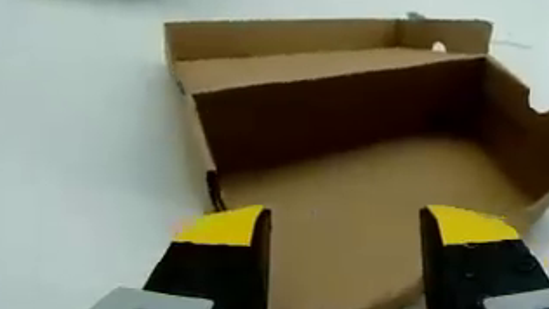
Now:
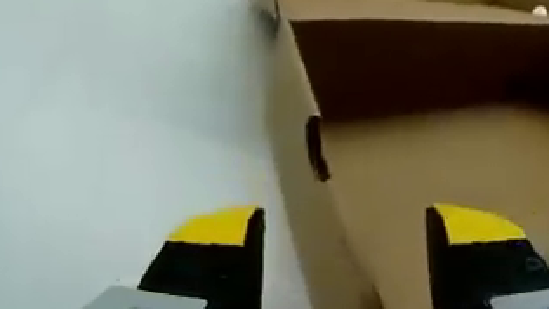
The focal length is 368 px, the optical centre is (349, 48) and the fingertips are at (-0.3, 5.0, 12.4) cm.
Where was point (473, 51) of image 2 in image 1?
[369, 96]
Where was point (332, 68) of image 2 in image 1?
[238, 126]
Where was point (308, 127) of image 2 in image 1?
[208, 181]
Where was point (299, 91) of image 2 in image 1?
[200, 152]
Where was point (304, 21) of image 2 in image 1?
[205, 93]
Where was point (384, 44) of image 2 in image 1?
[284, 101]
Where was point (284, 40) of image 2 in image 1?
[188, 110]
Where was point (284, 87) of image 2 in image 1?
[192, 148]
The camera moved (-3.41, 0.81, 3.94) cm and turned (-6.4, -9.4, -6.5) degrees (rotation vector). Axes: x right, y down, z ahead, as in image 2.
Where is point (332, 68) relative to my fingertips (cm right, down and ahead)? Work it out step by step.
Same point in image 1: (238, 126)
Lens distortion: too large to triangulate
Estimated depth ≈ 22.5 cm
Right of the camera = (x - centre x) * depth / focal length = (332 - 349) * 22.5 / 368 = -1.0 cm
Down from the camera = (y - centre y) * depth / focal length = (68 - 48) * 22.5 / 368 = 1.2 cm
Offset = (right, down, depth) - fingertips = (-1.0, 1.2, 22.5) - (-0.3, 5.0, 12.4) = (-0.7, -3.8, 10.1) cm
If I closed now, would that point be between the fingertips? no
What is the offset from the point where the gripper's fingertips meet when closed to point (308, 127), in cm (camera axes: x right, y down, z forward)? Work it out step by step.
Same point in image 1: (208, 181)
Lens distortion: too large to triangulate
Estimated depth ≈ 14.4 cm
Right of the camera = (x - centre x) * depth / focal length = (308 - 349) * 14.4 / 368 = -1.6 cm
Down from the camera = (y - centre y) * depth / focal length = (127 - 48) * 14.4 / 368 = 3.1 cm
Offset = (right, down, depth) - fingertips = (-1.6, 3.1, 14.4) - (-0.3, 5.0, 12.4) = (-1.3, -1.9, 2.0) cm
If I closed now, would that point be between the fingertips? no
